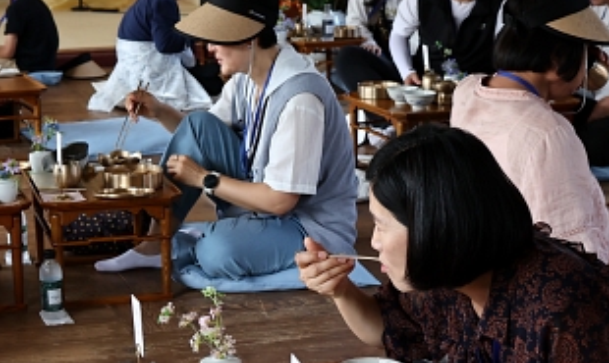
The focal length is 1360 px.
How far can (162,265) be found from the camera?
15.6ft

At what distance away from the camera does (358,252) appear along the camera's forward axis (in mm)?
5319

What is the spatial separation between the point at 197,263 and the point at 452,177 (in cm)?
283

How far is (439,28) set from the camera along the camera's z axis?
715 cm

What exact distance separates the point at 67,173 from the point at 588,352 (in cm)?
267

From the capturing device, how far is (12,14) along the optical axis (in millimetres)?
7999

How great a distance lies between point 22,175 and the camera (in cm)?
496

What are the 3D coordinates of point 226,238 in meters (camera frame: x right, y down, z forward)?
(-0.27, 0.20, 4.77)

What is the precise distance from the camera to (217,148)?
4738 millimetres

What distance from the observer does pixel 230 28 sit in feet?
13.8

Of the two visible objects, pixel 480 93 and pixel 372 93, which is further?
pixel 372 93

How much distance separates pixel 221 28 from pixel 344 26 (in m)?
4.17

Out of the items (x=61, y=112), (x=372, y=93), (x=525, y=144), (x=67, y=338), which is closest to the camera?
(x=525, y=144)

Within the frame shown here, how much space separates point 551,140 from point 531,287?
3.75 ft

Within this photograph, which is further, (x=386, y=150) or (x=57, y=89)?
(x=57, y=89)

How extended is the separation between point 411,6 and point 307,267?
15.8 ft

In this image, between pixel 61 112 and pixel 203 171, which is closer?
pixel 203 171

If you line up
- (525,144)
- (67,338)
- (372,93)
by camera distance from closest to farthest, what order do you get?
(525,144), (67,338), (372,93)

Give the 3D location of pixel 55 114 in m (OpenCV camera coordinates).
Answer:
(-1.50, -0.41, 8.16)

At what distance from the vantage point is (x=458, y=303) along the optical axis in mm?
2582

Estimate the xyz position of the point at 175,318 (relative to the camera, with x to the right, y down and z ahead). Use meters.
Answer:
(-0.43, 0.46, 4.52)

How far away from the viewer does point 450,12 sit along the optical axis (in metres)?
7.09

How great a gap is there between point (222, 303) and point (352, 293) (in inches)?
75.4
